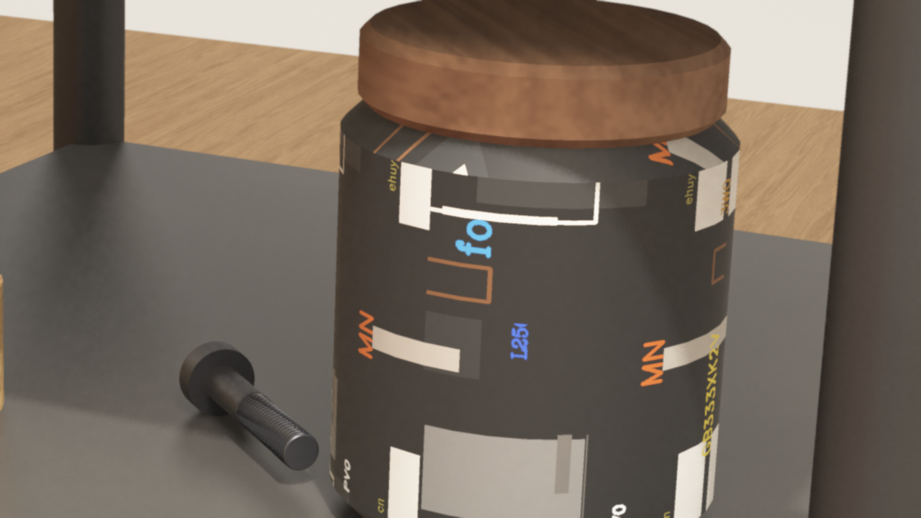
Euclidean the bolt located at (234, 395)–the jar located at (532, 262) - 4.0 inches
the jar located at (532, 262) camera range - 17.9 inches
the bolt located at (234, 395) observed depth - 21.0 inches
